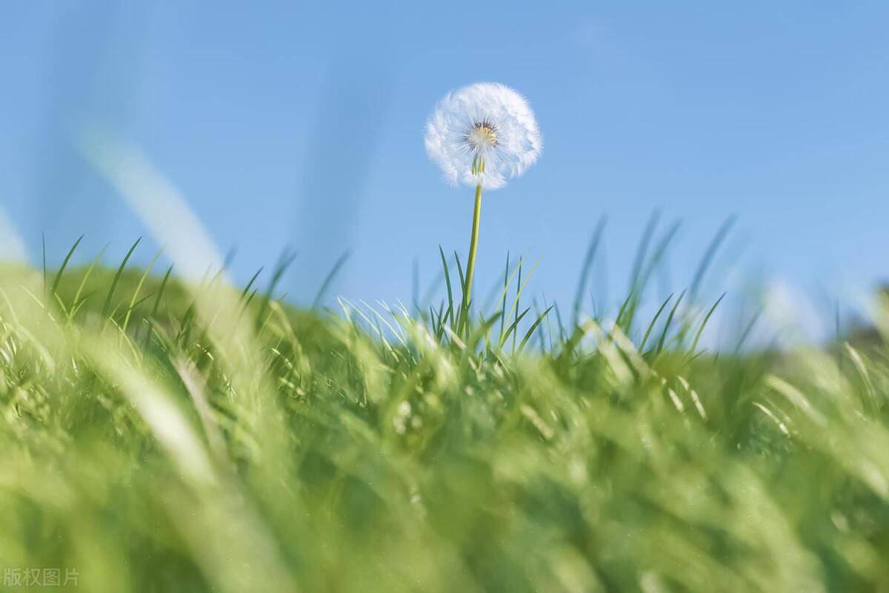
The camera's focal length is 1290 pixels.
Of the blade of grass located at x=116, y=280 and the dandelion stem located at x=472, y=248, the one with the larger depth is the dandelion stem.
